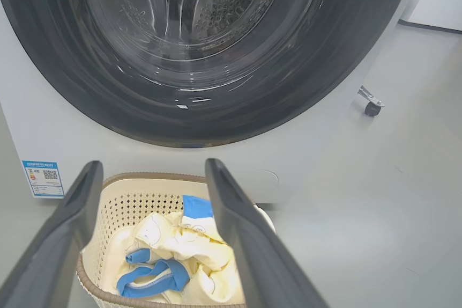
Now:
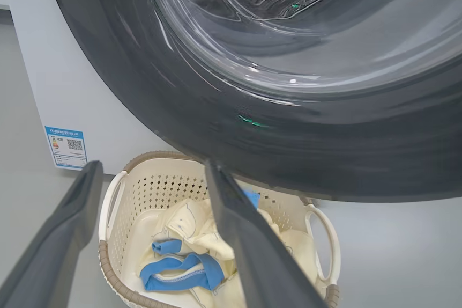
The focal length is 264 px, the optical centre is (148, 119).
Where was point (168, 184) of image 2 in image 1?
[137, 202]
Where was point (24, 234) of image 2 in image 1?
[8, 263]
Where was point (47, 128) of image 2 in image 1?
[24, 162]
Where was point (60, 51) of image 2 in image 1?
[32, 95]
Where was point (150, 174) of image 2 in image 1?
[119, 194]
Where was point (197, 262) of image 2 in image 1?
[165, 267]
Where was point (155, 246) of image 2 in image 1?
[128, 258]
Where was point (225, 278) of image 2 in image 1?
[189, 278]
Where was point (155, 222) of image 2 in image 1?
[127, 238]
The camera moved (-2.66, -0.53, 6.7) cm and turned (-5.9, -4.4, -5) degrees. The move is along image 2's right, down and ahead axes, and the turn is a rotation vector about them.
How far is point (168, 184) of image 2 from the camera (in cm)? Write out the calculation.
Match in image 1: (137, 202)
Lens distortion: small
Without the rotation = (137, 202) rotated by (5.9, 4.4, 5) degrees = (151, 173)
Shift in x = 151 - 168 = -17 px
Pixels from centre = 151 - 148 = 3 px
Depth = (focal length * move right - pixels from centre * move ahead) / shift = (264 * (-2.66) - 3 * 6.7) / (-17) = (-702.24 - 20.1) / (-17) = -722.34 / (-17) = 42.5 cm
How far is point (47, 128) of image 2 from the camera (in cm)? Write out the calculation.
Match in image 1: (24, 162)
Lens distortion: small
Without the rotation = (24, 162) rotated by (5.9, 4.4, 5) degrees = (47, 124)
Shift in y = 124 - 128 = -4 px, too small to triangulate
Estimated depth ~ 41.7 cm
